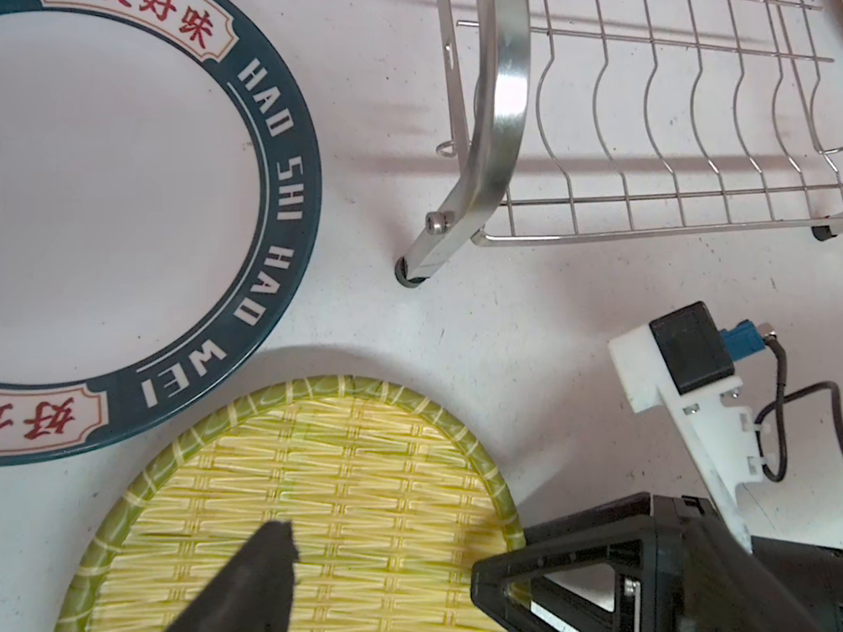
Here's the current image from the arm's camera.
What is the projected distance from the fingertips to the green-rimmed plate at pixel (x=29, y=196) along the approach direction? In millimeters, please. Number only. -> 151
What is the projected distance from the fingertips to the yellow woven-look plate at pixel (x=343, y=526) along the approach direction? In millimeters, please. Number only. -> 103
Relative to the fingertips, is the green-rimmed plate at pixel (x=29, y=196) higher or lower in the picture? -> higher
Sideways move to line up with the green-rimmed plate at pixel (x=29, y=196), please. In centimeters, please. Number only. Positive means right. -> -18.4
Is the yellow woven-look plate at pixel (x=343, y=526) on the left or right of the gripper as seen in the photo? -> left
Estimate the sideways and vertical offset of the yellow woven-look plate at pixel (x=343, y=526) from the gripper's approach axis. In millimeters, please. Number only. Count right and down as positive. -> (-61, 125)
